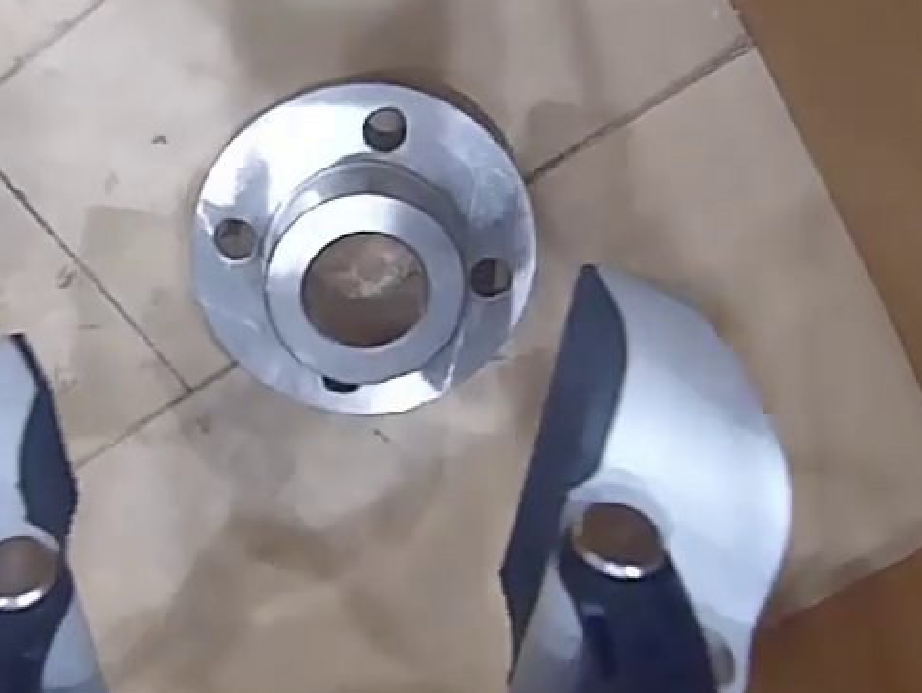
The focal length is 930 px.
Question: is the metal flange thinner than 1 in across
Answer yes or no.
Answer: no

